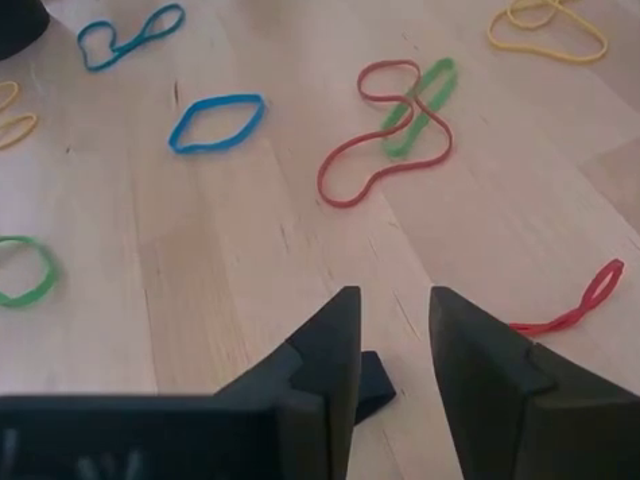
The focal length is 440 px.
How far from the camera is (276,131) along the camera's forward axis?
287mm

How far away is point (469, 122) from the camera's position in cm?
24.8

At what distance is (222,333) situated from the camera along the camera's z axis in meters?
0.223

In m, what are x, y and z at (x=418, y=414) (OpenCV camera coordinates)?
(0.041, 0.072, 0.177)

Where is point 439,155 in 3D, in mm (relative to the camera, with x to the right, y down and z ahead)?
(68, -47, 241)

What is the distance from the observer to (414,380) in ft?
0.605

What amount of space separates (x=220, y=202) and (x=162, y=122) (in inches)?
3.92

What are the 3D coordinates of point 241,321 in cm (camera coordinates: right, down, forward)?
(-3.8, 4.1, 22.3)

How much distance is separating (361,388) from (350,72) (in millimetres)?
212

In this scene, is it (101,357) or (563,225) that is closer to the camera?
(563,225)

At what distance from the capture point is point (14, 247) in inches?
11.78

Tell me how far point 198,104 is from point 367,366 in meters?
0.229

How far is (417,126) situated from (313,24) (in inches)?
5.55

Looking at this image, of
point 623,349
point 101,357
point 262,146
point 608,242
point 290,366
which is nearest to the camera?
point 290,366

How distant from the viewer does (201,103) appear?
0.322 m

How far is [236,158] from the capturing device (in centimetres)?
28.5

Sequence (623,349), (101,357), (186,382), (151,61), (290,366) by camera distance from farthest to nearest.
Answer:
(151,61), (101,357), (186,382), (623,349), (290,366)

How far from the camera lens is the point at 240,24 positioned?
36.4 cm

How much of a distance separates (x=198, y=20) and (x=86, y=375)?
299 millimetres

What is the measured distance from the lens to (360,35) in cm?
31.4

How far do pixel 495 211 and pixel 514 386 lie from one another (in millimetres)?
169

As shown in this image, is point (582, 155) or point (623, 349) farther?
point (582, 155)

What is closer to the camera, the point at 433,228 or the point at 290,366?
the point at 290,366
